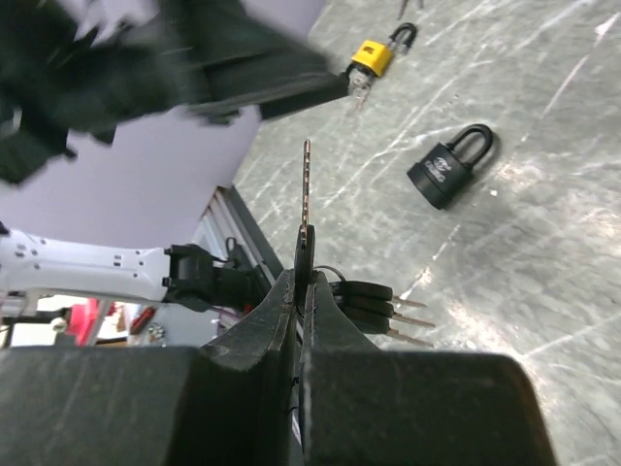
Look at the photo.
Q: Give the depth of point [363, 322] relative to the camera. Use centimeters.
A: Seen from the camera, point [363, 322] lies at a depth of 14.4 cm.
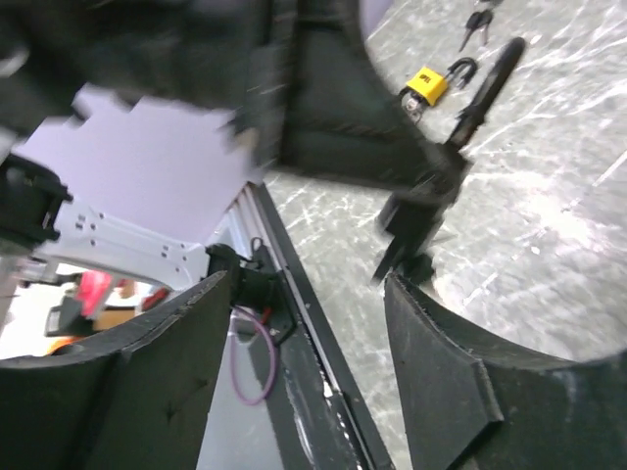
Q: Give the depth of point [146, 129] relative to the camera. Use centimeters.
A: Seen from the camera, point [146, 129] lies at a depth of 70.7 cm.
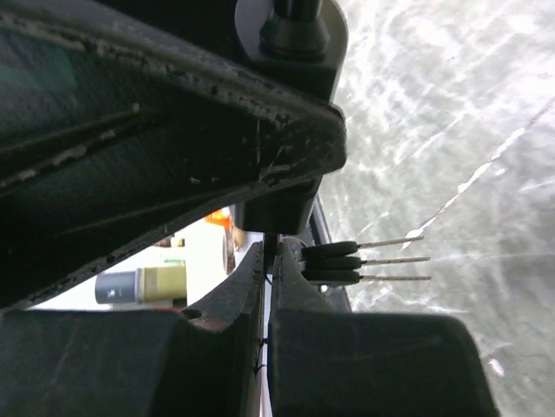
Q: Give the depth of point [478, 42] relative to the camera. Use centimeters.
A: Seen from the camera, point [478, 42] lies at a depth of 17.5 cm.
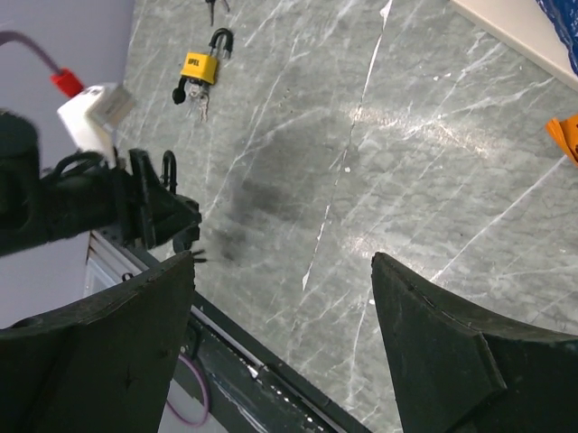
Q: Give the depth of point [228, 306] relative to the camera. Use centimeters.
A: Seen from the camera, point [228, 306] lies at a depth of 50.9 cm.
